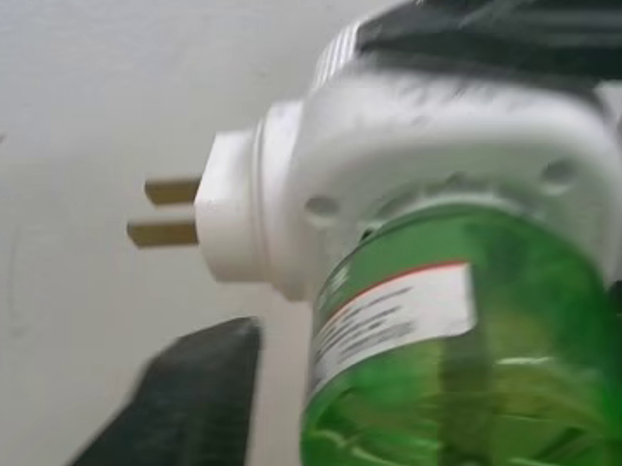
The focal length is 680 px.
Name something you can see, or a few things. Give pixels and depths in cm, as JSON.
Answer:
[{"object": "translucent green liquid bottle", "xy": [470, 385], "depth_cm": 7.1}]

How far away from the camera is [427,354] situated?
0.239 feet

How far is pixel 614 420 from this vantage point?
7.3 cm

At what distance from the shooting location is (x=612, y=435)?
7.4 centimetres

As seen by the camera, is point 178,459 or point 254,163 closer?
point 178,459

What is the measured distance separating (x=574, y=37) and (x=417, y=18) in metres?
0.02

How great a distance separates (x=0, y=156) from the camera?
16.2cm

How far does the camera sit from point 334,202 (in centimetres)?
9.4

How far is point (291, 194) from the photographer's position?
9.5cm

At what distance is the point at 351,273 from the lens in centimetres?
8.7

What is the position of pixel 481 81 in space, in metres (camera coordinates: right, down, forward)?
(0.022, -0.020, 0.090)

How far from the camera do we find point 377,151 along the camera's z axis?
88mm

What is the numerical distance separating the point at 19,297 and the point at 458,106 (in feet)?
0.43

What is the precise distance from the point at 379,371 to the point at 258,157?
0.04 metres

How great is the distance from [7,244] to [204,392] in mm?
116

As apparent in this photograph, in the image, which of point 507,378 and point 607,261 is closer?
point 507,378

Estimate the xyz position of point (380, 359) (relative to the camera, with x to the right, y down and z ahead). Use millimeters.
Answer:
(8, 14, 75)
